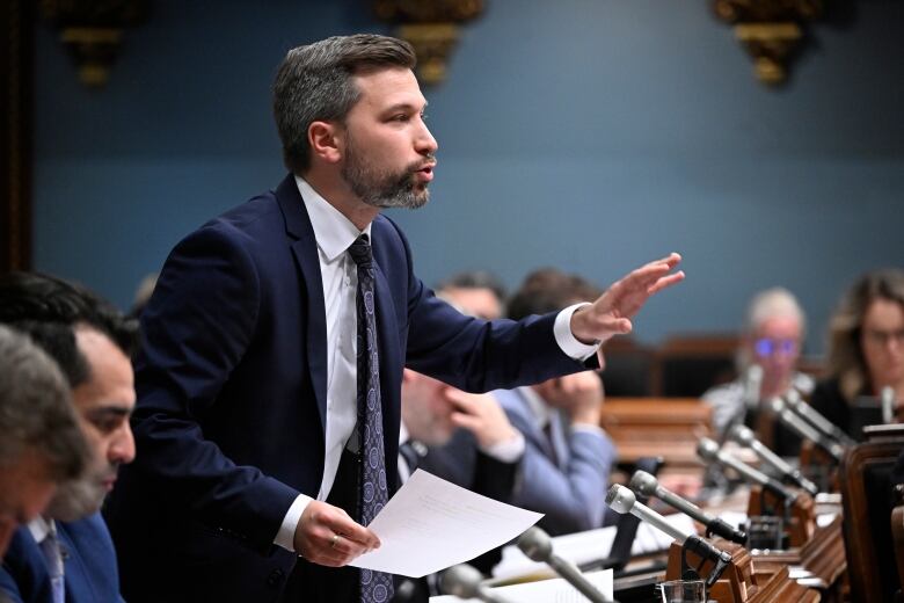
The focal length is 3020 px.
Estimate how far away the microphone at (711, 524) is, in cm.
494.3
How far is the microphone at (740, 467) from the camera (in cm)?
702.3
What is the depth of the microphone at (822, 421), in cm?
1000.8
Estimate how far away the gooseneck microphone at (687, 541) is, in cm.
452.7
